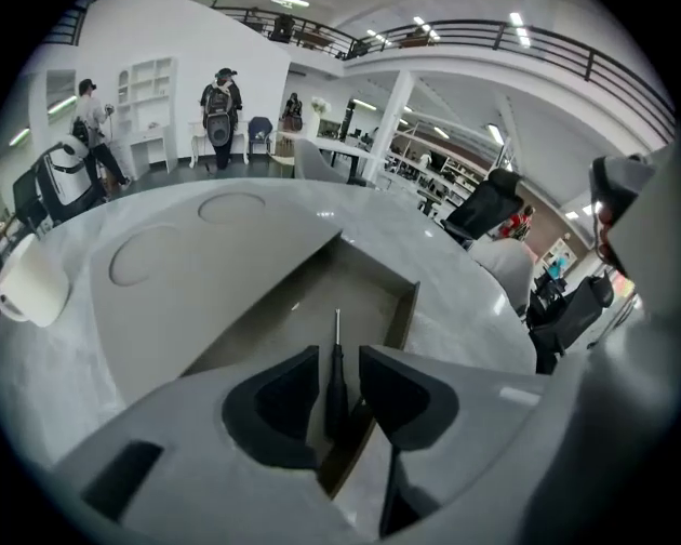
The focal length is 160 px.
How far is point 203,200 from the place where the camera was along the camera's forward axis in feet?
0.527

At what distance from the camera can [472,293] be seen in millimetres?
265

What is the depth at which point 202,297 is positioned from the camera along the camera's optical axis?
93 mm

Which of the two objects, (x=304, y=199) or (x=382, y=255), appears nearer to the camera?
(x=382, y=255)

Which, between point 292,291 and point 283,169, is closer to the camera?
point 292,291

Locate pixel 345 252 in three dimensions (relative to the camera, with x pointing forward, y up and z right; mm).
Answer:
(197, 25, 6)

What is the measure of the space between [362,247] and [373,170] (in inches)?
140.52

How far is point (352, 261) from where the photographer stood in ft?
0.654

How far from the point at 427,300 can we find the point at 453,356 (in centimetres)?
8.5

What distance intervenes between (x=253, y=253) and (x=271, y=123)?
142.62 inches

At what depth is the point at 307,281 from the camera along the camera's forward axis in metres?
0.181

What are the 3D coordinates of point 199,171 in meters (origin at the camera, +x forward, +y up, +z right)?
(1.776, 1.548, -2.191)

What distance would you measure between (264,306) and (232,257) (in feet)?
0.180

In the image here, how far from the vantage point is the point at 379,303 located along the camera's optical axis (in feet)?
0.618

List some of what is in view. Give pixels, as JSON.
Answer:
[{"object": "cup", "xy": [31, 280]}]

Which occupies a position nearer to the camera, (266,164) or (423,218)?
(423,218)

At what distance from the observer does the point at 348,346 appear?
14.8 cm

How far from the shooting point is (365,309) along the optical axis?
178mm
